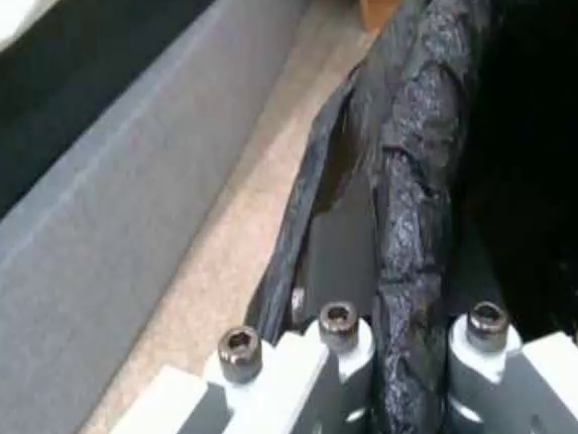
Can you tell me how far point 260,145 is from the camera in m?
0.816

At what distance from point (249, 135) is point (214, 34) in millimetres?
151

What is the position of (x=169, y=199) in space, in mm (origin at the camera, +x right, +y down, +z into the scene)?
(-152, -18, 660)

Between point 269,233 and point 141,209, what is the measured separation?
0.165 meters

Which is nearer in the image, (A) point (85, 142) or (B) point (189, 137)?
(A) point (85, 142)

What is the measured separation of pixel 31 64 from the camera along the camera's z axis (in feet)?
1.630

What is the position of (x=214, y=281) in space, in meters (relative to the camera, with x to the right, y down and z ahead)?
(-0.095, 0.062, 0.657)

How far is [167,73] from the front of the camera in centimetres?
64.8

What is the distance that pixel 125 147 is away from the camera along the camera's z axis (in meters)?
0.594

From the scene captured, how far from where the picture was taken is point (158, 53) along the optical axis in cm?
65.0

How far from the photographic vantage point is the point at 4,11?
17.22 inches

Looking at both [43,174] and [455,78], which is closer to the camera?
[455,78]

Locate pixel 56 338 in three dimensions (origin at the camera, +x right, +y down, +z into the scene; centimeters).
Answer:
(-23.7, 9.4, 53.9)

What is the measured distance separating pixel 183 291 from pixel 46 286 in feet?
0.573

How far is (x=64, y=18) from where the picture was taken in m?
0.517

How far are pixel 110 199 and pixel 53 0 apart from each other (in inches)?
6.71

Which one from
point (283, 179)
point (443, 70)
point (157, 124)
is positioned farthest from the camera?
point (283, 179)

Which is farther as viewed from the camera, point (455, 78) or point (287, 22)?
point (287, 22)

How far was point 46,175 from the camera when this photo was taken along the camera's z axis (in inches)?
21.10

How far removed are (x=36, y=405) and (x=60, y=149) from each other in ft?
0.645

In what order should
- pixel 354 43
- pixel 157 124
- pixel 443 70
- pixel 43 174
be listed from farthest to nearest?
1. pixel 354 43
2. pixel 157 124
3. pixel 43 174
4. pixel 443 70

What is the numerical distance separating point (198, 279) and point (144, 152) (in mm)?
140

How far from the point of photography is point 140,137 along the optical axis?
2.006ft
